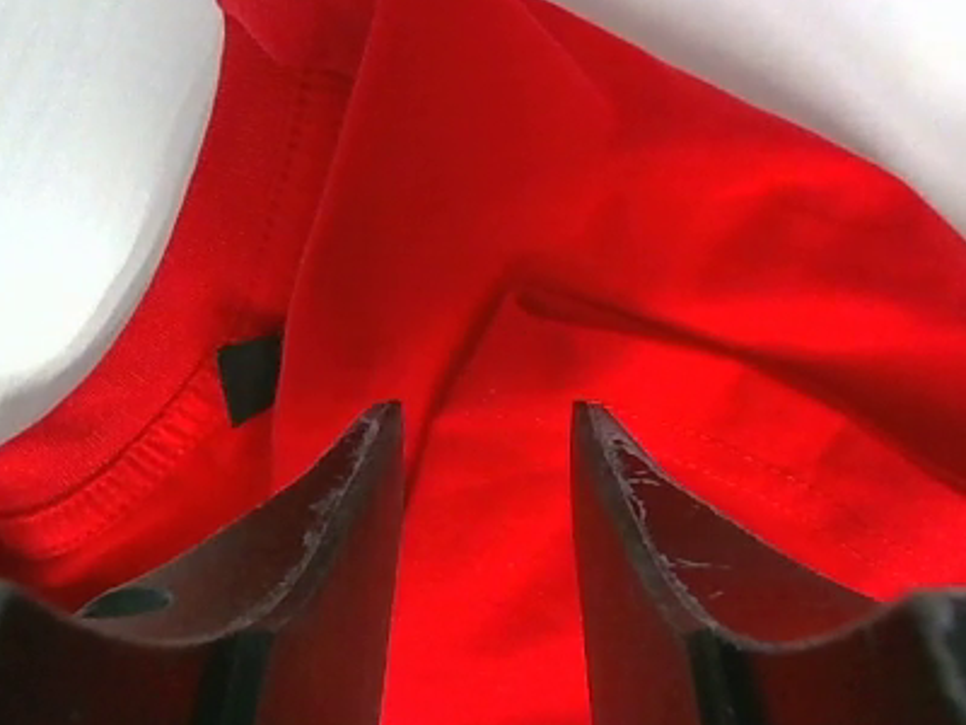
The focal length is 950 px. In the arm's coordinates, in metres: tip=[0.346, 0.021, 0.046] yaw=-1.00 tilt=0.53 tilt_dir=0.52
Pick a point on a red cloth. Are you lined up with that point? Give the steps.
Red cloth: at (496, 216)
Where the gripper would land: (483, 396)
Gap right in the picture ≈ 0.002 m
Gap up in the picture ≈ 0.033 m
Picture right, in the arm's axes = (cos(yaw), sin(yaw)) = (cos(-1.00), sin(-1.00)) = (0.540, -0.841)
Picture up, in the arm's axes = (-sin(yaw), cos(yaw)) = (0.841, 0.540)
Move = gap right × picture right + gap up × picture up = 0.002 × (0.540, -0.841) + 0.033 × (0.841, 0.540) = (0.029, 0.016) m
New position = tip + move = (0.346, 0.021) + (0.029, 0.016) = (0.375, 0.037) m
Distance to move = √(0.029² + 0.016²) = 0.033 m
Lined up (within 0.02 m)? 0.033 ≥ 0.02, so no
